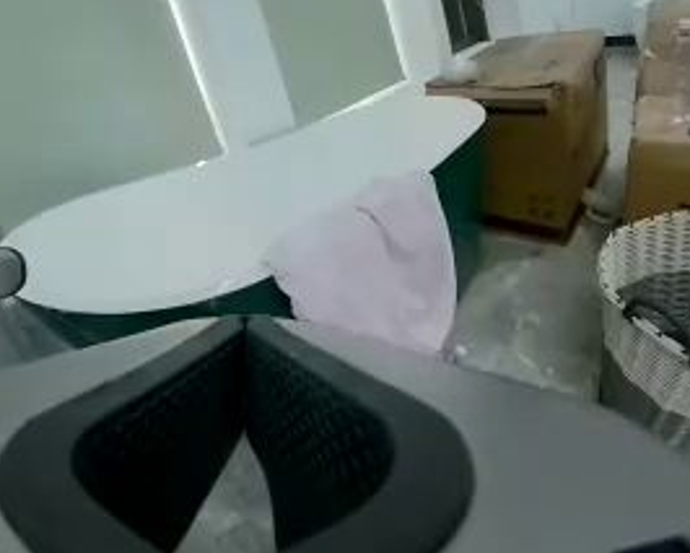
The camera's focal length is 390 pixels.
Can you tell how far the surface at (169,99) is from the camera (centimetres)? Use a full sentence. Along the camera's viewing axis, the surface at (169,99) is 109.1 cm out.
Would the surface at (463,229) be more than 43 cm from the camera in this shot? yep
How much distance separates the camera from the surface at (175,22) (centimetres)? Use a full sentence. From the viewpoint of this photo, the surface at (175,22) is 99.1 cm away.
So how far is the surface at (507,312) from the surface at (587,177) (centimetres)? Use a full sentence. From the surface at (507,312) to the surface at (587,177) it is 62.3 cm.
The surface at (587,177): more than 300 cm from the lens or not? nope
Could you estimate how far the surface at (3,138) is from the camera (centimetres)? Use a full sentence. The distance between the camera and the surface at (3,138) comes out to 81.3 cm.
